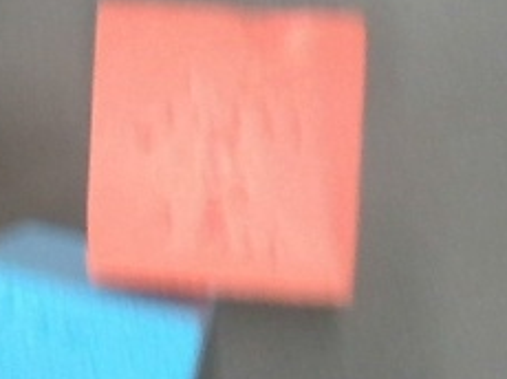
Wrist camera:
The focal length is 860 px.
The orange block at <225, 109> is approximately sixty-one millimetres in width.
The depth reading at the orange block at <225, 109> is one hundred ninety-one millimetres.
